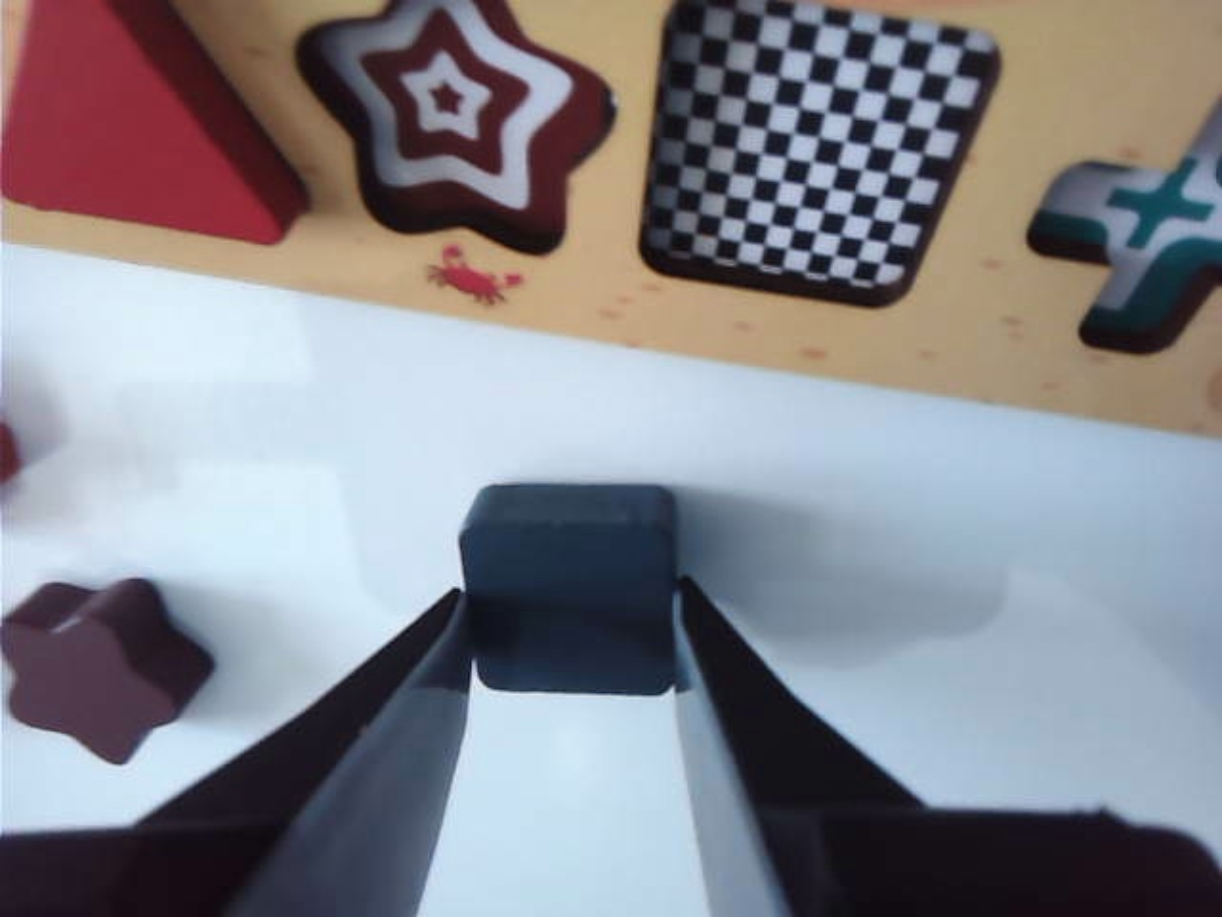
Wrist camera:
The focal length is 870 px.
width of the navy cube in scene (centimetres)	3.0
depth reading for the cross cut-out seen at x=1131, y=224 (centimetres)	10.4
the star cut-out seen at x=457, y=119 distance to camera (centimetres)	10.5
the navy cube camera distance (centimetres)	12.3
